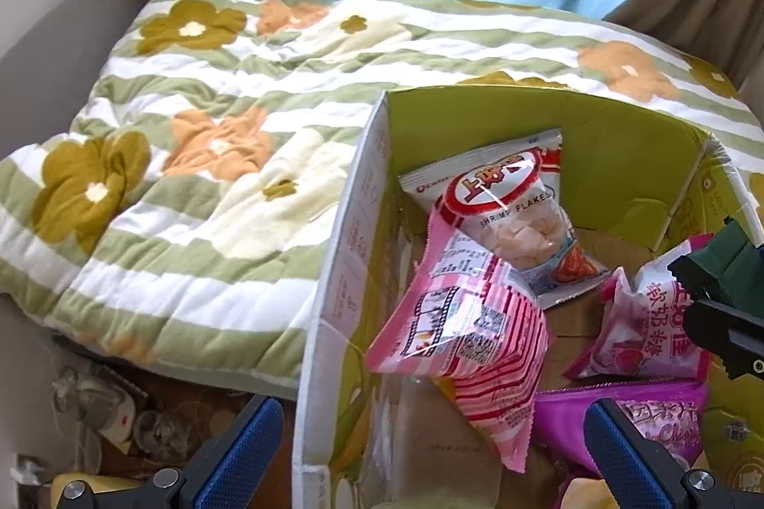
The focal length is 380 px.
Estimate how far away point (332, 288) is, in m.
0.16
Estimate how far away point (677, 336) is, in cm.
21.8
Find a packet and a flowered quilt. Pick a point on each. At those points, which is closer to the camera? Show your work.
Packet: at (467, 325), depth ≈ 17.2 cm
Flowered quilt: at (167, 230), depth ≈ 50.7 cm
Comparison: 17.2 < 50.7
Closer to the camera: packet
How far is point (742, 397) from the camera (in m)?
0.18
